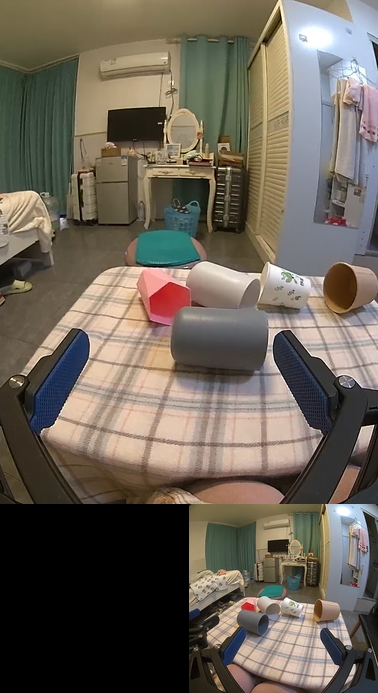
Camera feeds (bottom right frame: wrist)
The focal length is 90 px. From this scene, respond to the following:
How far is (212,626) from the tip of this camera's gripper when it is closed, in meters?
0.127

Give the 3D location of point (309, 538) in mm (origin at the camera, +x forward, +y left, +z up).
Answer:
(2208, -787, 1852)

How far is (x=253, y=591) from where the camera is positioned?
7.112 ft

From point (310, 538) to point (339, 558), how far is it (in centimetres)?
172.1

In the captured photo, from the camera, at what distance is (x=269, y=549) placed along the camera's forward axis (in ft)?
8.798

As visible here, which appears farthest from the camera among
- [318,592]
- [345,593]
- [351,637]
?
[318,592]

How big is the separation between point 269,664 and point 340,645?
19.1 centimetres

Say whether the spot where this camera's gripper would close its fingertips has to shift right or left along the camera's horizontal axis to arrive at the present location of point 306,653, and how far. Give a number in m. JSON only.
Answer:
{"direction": "right", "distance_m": 0.062}

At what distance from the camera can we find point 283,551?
2638 mm

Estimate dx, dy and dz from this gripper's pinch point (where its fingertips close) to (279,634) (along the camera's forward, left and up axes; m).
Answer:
(0.156, 0.013, -0.078)

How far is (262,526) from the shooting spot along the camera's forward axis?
2.414m

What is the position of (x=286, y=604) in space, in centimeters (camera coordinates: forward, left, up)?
(35.8, -1.0, -2.3)

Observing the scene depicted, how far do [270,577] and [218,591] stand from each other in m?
1.808

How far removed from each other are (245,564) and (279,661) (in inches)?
149.63

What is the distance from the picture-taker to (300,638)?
0.860 feet

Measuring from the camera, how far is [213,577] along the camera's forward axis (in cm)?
110.7

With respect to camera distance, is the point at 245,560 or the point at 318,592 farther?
the point at 245,560

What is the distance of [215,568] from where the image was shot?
2.262 meters

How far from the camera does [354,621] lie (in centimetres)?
102.3

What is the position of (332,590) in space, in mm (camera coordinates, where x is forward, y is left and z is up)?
(1243, -766, 131)

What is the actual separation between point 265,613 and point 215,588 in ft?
3.941

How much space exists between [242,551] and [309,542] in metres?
2.622

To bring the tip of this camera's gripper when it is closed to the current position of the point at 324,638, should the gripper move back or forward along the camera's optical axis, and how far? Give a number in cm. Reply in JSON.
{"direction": "back", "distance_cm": 3.7}

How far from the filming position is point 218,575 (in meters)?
1.288

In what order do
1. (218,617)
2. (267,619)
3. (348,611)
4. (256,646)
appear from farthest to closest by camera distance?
(348,611) → (267,619) → (256,646) → (218,617)

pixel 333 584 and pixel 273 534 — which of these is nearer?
pixel 333 584

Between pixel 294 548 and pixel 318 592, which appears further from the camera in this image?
pixel 294 548
